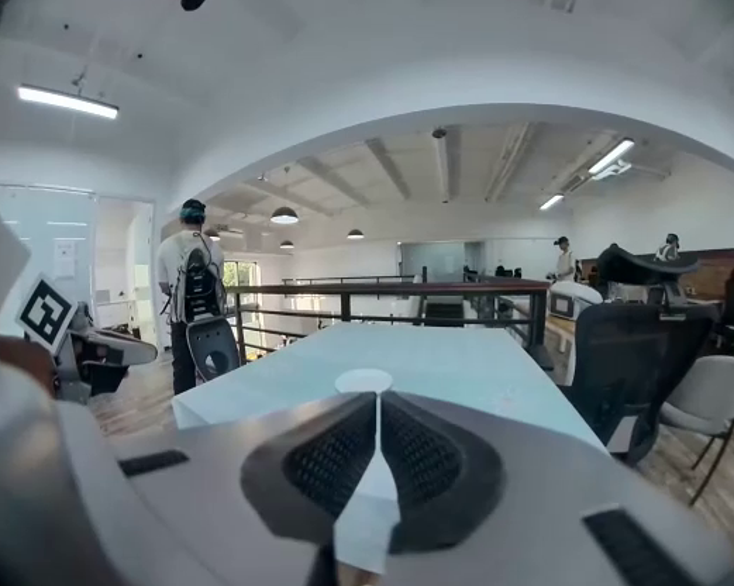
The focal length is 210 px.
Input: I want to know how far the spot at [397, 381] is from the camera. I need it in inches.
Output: approximately 23.2 inches
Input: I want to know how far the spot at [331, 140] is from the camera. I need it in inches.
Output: approximately 55.9 inches
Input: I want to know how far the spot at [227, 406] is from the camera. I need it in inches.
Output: approximately 17.9 inches
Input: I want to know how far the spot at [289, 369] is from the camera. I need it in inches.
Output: approximately 26.7 inches
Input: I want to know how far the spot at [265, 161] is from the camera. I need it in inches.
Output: approximately 64.9 inches
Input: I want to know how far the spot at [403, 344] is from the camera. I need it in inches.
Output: approximately 35.7 inches
